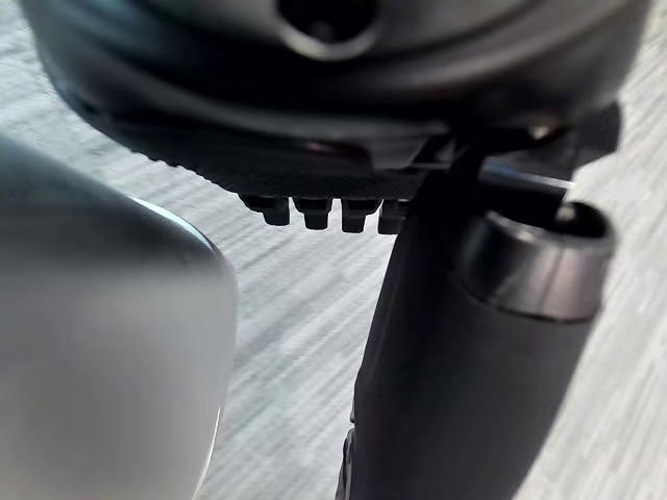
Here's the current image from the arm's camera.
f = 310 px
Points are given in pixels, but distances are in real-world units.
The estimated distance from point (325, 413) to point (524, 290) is 636mm.
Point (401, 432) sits 58mm from the camera.
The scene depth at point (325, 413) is 609mm.
